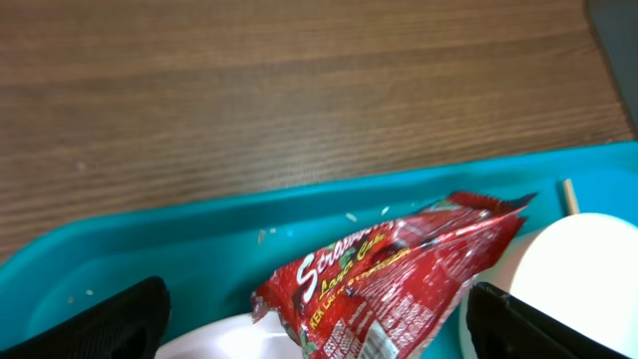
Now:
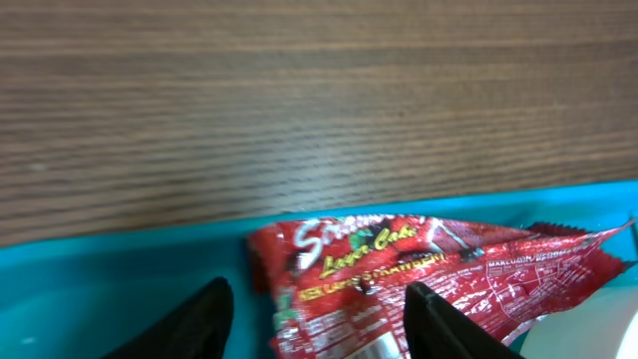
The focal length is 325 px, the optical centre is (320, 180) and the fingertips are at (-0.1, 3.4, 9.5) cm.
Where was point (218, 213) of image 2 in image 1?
[224, 193]
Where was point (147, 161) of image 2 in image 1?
[164, 156]
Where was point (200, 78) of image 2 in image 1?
[200, 89]
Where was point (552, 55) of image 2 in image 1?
[489, 52]
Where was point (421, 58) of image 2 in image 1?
[378, 62]
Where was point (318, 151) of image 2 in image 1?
[299, 141]
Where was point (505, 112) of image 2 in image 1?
[451, 101]
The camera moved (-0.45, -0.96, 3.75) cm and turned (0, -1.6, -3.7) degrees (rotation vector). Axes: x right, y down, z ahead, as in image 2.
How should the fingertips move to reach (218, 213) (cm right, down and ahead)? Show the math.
Same point in image 1: (224, 193)
Lens distortion: small
Corrected for the turn = (224, 193) rotated by (0, 1.6, 3.7) degrees = (233, 187)
Parallax in y = 187 - 213 = -26 px
Pixels from centre = 187 - 180 = 7 px
Depth = (focal length * move down - pixels from centre * move ahead) / parallax = (325 * (-0.96) - 7 * 3.75) / (-26) = (-312 - 26.25) / (-26) = -338.25 / (-26) = 13.0 cm
Right of the camera = (x - centre x) * depth / focal length = (218 - 320) * 13.0 / 325 = -4.1 cm
Down from the camera = (y - centre y) * depth / focal length = (213 - 180) * 13.0 / 325 = 1.3 cm
From the fingertips = (right, down, depth) - fingertips = (-4.1, 1.3, 13.0) - (-0.1, 3.4, 9.5) = (-4.0, -2.1, 3.5) cm
Between the fingers? no
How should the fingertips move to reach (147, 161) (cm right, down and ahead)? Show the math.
Same point in image 1: (164, 156)
Lens distortion: small
Corrected for the turn = (164, 156) rotated by (0, 1.6, 3.7) degrees = (177, 147)
Parallax in x = 177 - 147 = 30 px
Pixels from centre = 177 - 320 = -143 px
Depth = (focal length * move right - pixels from centre * move ahead) / parallax = (325 * (-0.45) - (-143) * 3.75) / 30 = (-146.25 - (-536.25)) / 30 = 390 / 30 = 13.0 cm
Right of the camera = (x - centre x) * depth / focal length = (147 - 320) * 13.0 / 325 = -6.9 cm
Down from the camera = (y - centre y) * depth / focal length = (161 - 180) * 13.0 / 325 = -0.8 cm
From the fingertips = (right, down, depth) - fingertips = (-6.9, -0.8, 13.0) - (-0.1, 3.4, 9.5) = (-6.8, -4.2, 3.5) cm
Between the fingers? no
